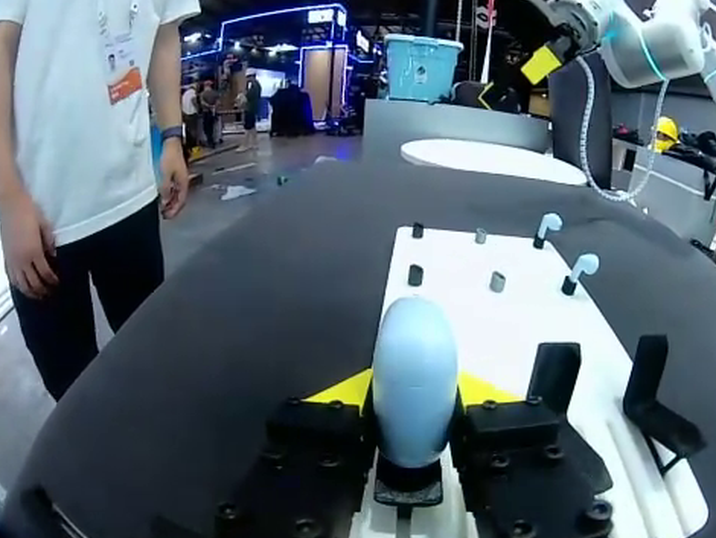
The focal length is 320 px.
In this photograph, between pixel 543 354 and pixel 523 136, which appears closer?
pixel 543 354

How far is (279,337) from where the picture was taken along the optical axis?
0.183 meters

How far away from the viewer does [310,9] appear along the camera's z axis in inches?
179.71

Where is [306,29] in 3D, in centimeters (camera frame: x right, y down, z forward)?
(-117.4, -442.6, 477.6)

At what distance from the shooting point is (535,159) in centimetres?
98.9

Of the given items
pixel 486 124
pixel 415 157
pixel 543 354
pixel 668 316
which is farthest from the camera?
pixel 486 124

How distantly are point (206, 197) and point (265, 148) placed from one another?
82.21 inches

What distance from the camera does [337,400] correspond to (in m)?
0.089

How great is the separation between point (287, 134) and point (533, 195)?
17.952 ft

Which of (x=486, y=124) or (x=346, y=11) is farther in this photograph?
(x=346, y=11)

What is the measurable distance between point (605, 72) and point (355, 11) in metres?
5.833

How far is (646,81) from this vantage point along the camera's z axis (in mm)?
267

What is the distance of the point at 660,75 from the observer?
23.7 cm

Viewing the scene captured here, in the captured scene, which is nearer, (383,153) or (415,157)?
(415,157)

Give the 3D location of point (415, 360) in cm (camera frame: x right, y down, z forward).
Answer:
(1.4, 2.3, 7.7)

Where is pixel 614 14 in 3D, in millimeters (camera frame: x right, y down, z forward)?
(358, -380, 239)

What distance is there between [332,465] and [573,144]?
4.304 ft

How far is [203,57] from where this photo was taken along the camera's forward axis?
4.956 meters

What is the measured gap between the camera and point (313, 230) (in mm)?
330

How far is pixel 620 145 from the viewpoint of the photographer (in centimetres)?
183.9

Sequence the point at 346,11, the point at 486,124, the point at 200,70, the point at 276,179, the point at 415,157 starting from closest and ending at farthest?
the point at 415,157, the point at 486,124, the point at 276,179, the point at 346,11, the point at 200,70

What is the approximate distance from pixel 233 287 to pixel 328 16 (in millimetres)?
6444

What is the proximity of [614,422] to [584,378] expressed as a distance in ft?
0.108
